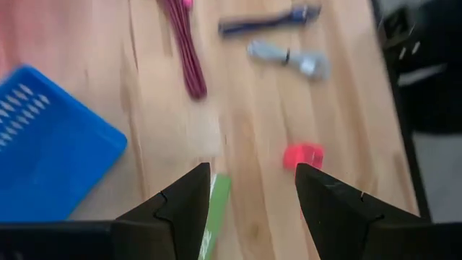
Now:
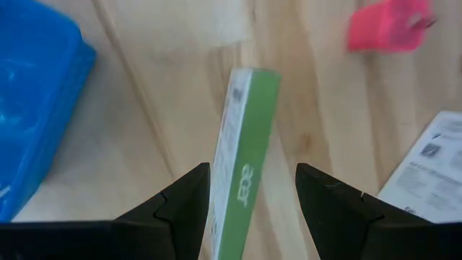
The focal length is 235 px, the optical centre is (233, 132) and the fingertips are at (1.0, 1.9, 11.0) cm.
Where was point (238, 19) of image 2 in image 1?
[215, 141]
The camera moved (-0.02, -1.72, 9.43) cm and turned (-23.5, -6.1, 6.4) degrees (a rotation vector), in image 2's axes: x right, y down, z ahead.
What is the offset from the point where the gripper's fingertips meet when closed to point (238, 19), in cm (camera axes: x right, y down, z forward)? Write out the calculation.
In image 1: (215, 141)
Lens distortion: small, but there's too little parallax to triangulate reliably
Estimated depth ≈ 17.5 cm
Right of the camera = (x − centre x) × depth ÷ focal length = (238 − 233) × 17.5 ÷ 235 = 0.4 cm
Down from the camera = (y − centre y) × depth ÷ focal length = (19 − 132) × 17.5 ÷ 235 = -8.4 cm
From the fingertips = (right, down, depth) − fingertips = (0.4, -8.4, 17.5) − (1.0, 1.9, 11.0) = (-0.6, -10.3, 6.5) cm
Between the fingers? no
